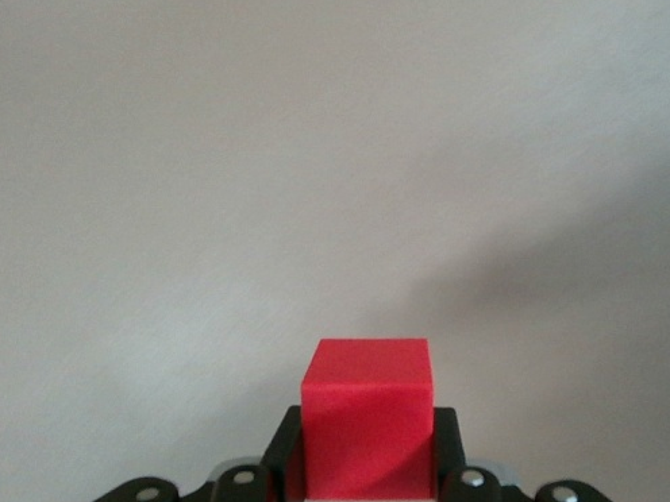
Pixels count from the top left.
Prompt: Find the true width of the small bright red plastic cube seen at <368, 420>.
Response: Roughly 3.5cm.

